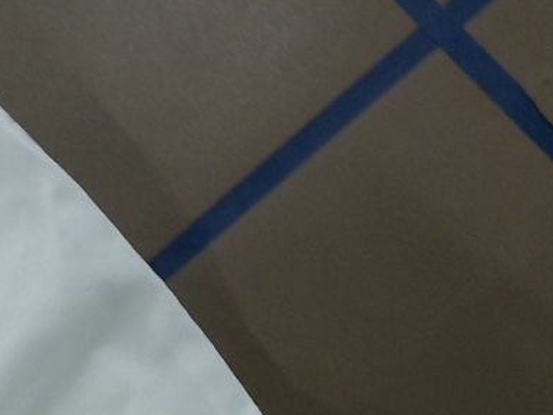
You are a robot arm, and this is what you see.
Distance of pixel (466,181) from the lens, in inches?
9.0 inches or so.

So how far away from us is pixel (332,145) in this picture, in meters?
Roughly 0.235 meters.

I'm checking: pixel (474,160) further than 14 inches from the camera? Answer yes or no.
no

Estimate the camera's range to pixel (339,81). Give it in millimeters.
I'd say 238 millimeters.

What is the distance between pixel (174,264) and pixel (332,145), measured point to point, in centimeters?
It's about 7.0 centimeters.

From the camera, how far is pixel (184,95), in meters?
0.243 meters from the camera.

